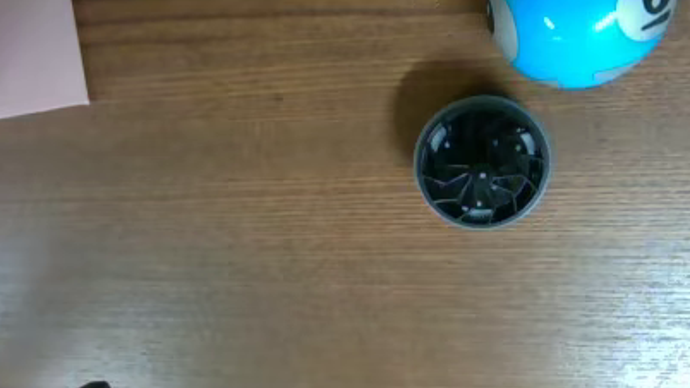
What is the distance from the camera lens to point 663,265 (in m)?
0.231

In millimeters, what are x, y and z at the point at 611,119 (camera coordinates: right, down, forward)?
(109, -30, 220)

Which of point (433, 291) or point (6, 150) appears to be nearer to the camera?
point (433, 291)

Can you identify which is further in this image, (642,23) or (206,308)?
(206,308)

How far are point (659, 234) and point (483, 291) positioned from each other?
80 mm

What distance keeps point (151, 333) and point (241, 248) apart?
7.1 cm

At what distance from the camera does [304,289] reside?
0.266 meters

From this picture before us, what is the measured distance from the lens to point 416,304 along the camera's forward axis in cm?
25.8

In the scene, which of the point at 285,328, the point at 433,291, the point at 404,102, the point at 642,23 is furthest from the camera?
the point at 285,328

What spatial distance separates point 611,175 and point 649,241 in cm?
3.4

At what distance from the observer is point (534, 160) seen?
0.676 feet

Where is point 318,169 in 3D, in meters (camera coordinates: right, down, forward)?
(-0.011, -0.011, 0.249)

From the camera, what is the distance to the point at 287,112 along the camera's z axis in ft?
0.804

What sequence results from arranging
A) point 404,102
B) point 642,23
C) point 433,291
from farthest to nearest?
point 433,291 → point 404,102 → point 642,23

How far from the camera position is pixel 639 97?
8.48 inches

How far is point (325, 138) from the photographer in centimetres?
24.5

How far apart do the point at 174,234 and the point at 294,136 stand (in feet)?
0.255

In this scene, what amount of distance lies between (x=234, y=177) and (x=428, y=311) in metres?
0.109

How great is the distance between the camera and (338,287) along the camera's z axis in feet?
0.862

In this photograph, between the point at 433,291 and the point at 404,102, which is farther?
the point at 433,291

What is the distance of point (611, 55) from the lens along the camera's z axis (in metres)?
0.166

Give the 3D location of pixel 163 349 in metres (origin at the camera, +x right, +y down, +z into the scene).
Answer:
(-0.092, 0.080, 0.291)

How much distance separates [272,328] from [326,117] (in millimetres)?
108
